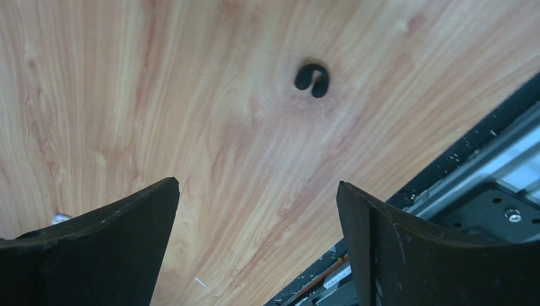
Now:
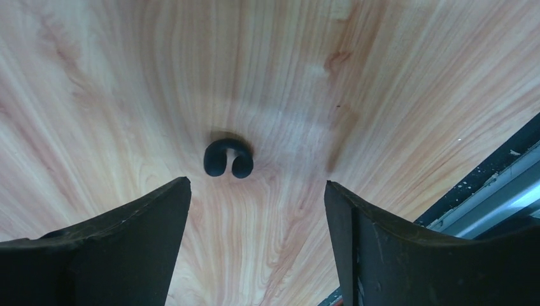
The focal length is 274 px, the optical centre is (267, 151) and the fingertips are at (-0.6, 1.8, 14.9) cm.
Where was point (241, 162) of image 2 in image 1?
[322, 83]
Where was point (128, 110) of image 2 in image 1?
[256, 25]
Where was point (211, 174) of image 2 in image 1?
[299, 87]
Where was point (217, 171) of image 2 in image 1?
[304, 85]
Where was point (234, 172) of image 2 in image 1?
[313, 91]
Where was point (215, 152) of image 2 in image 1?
[308, 70]
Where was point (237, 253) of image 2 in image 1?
[257, 193]
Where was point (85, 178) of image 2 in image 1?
[171, 82]
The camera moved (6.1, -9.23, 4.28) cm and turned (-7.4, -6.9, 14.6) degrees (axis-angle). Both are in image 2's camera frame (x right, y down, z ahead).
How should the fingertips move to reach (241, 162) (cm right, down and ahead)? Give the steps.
Same point in image 1: (322, 83)
Lens distortion: small
Corrected for the turn = (322, 83) rotated by (7.4, 6.9, -14.6) degrees = (335, 24)
Disparity in y = 24 - 162 = -138 px
Pixels from centre = 24 - 151 = -127 px
Depth = (focal length * move down - pixels from centre * move ahead) / disparity = (274 * (-9.23) - (-127) * 4.28) / (-138) = (-2529.02 - (-543.56)) / (-138) = -1985.46 / (-138) = 14.4 cm
Right of the camera = (x - centre x) * depth / focal length = (241 - 267) * 14.4 / 274 = -1.4 cm
Down from the camera = (y - centre y) * depth / focal length = (162 - 151) * 14.4 / 274 = 0.6 cm
Offset = (right, down, depth) - fingertips = (-1.4, 0.6, 14.4) - (-0.6, 1.8, 14.9) = (-0.8, -1.2, -0.5) cm
If I closed now, would that point be between the fingertips? maybe
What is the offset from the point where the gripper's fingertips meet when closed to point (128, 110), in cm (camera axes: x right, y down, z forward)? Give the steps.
Same point in image 1: (256, 25)
Lens distortion: small
Corrected for the turn = (256, 25) rotated by (7.4, 6.9, -14.6) degrees = (251, -17)
Disparity in y = -17 - 110 = -127 px
Pixels from centre = -17 - 151 = -168 px
Depth = (focal length * move down - pixels from centre * move ahead) / disparity = (274 * (-9.23) - (-168) * 4.28) / (-127) = (-2529.02 - (-719.04)) / (-127) = -1809.98 / (-127) = 14.3 cm
Right of the camera = (x - centre x) * depth / focal length = (128 - 267) * 14.3 / 274 = -7.3 cm
Down from the camera = (y - centre y) * depth / focal length = (110 - 151) * 14.3 / 274 = -2.1 cm
Offset = (right, down, depth) - fingertips = (-7.3, -2.1, 14.3) - (-0.6, 1.8, 14.9) = (-6.7, -3.9, -0.6) cm
If I closed now, would that point be between the fingertips? no
